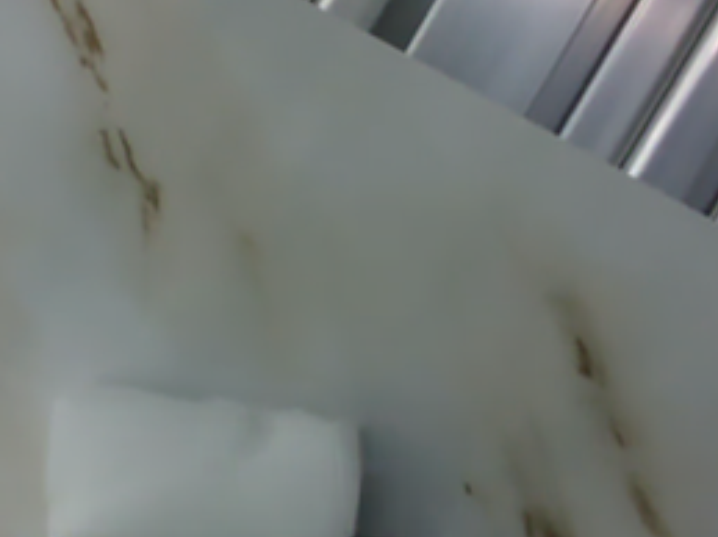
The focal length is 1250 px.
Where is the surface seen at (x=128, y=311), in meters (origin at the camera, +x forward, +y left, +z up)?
(0.278, 0.052, -0.010)

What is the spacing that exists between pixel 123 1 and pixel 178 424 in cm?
9.5

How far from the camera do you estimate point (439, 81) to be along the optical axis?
0.28 m

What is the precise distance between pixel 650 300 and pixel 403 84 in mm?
74

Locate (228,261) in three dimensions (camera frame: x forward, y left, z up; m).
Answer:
(0.280, 0.029, 0.002)

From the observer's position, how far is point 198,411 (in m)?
0.28

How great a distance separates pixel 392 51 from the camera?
0.926 ft

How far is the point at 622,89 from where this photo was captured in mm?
290

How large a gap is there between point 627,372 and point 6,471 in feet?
0.46

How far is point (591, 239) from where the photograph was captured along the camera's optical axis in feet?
0.95

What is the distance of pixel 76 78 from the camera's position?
275 millimetres

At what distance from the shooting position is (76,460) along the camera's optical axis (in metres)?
0.27

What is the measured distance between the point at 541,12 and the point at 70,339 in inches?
5.10

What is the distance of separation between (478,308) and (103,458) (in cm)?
9.0

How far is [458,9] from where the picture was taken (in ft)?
0.94

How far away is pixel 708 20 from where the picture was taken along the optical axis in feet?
0.96

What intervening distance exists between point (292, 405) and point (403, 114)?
0.230 feet

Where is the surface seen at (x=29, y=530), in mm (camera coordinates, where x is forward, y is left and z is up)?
(277, 74, -59)
